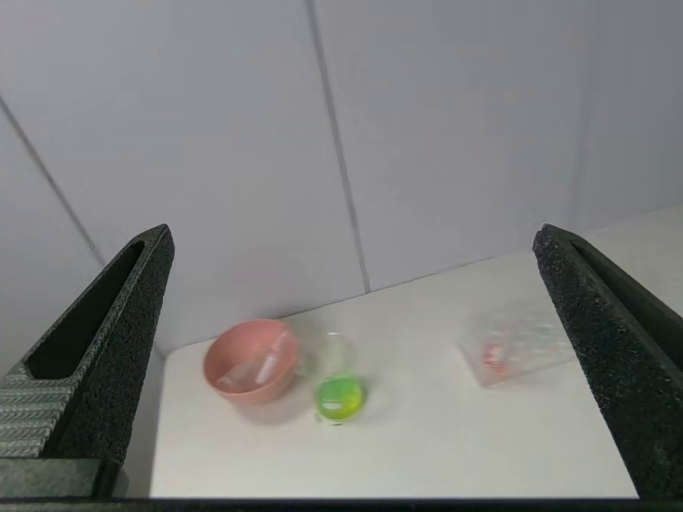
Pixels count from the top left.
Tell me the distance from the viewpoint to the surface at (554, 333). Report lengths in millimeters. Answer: Roughly 715 millimeters
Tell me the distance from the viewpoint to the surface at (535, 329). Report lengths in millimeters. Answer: Roughly 729 millimeters
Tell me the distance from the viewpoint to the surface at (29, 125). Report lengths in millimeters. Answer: Roughly 563 millimeters
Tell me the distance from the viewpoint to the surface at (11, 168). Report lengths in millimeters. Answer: Roughly 587 millimeters
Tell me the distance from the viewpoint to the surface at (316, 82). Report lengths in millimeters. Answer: Roughly 613 millimeters
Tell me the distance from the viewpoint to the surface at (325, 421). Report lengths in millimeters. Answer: Roughly 676 millimeters
